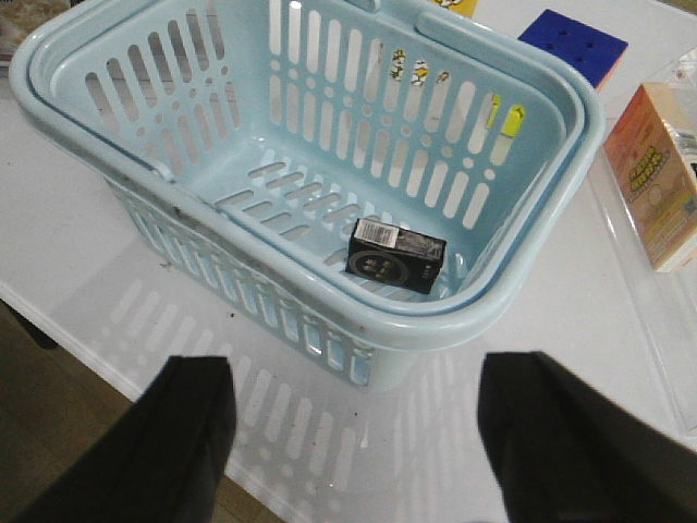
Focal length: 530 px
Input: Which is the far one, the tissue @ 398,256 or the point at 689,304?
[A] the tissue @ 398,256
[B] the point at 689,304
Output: B
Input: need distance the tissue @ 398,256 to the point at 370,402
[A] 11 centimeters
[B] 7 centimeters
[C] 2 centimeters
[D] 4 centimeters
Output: A
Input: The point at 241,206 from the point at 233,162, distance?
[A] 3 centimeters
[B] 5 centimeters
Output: B
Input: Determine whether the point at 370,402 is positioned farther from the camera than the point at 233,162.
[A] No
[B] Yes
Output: A
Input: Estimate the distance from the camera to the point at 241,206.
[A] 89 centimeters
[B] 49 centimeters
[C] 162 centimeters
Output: B
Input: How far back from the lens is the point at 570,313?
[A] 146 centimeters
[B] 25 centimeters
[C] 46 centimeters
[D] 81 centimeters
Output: C
